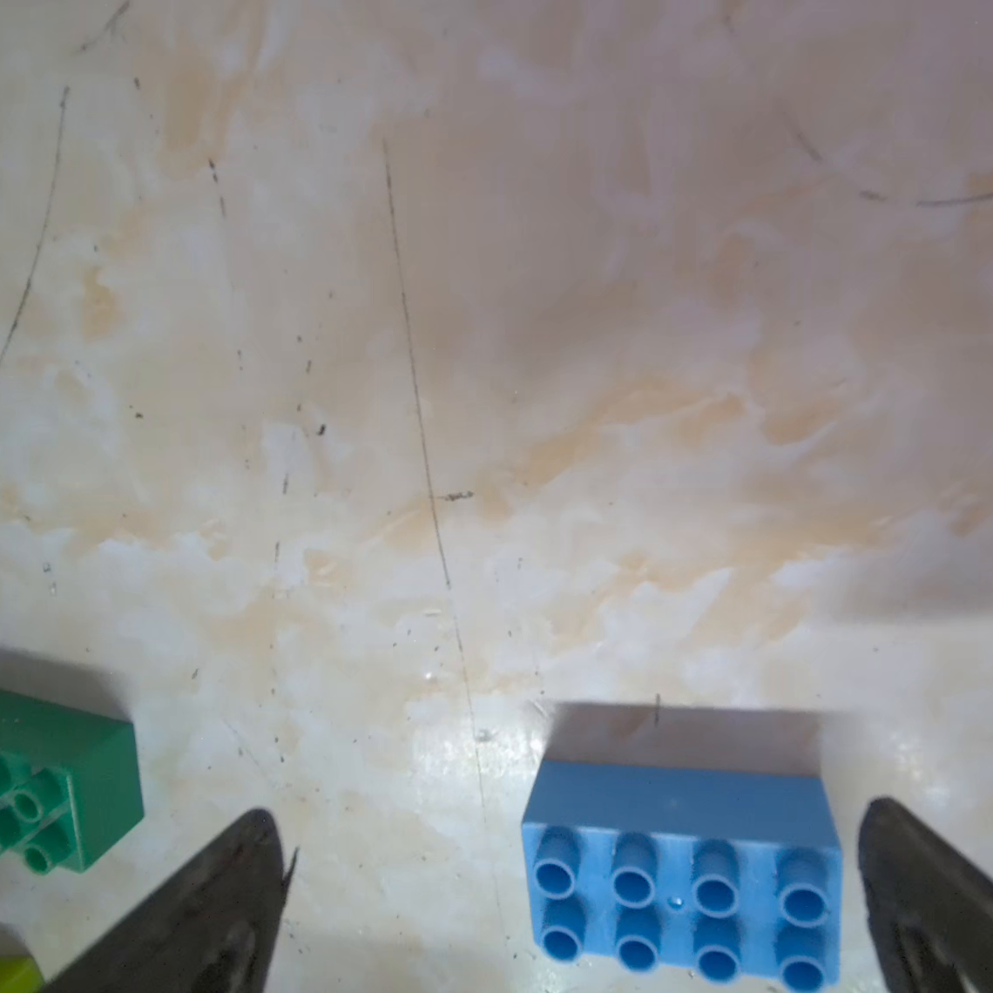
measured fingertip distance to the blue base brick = 36 mm
